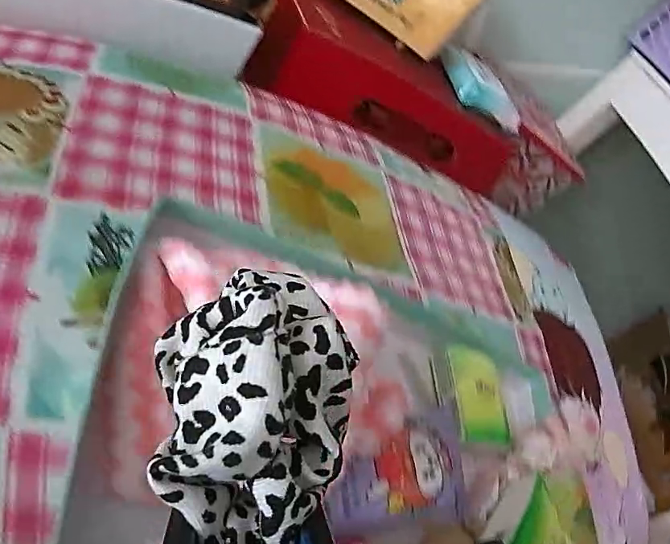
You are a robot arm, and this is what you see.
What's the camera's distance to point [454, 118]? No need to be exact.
Roughly 0.57 m.
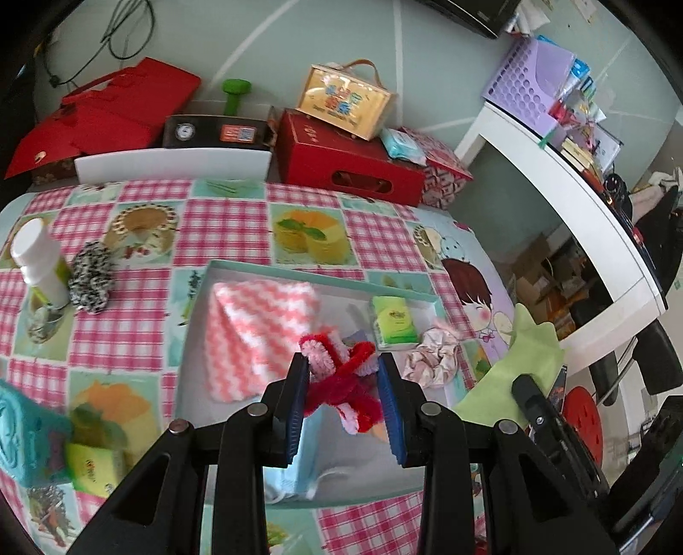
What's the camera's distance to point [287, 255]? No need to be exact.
Roughly 0.33 m.
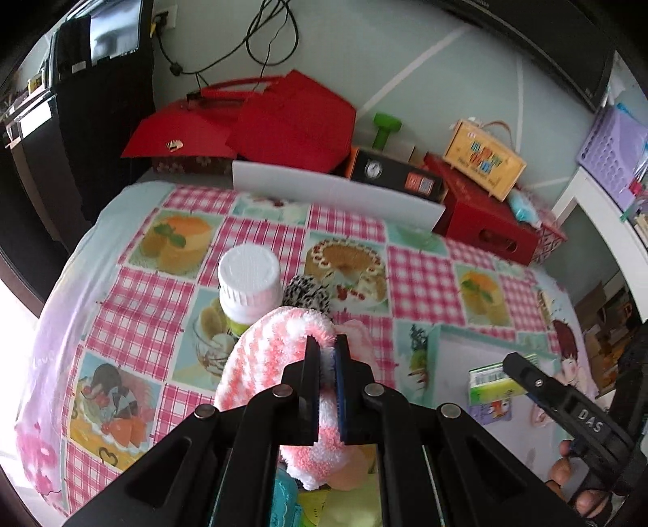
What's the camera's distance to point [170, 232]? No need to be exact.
Roughly 0.31 m.
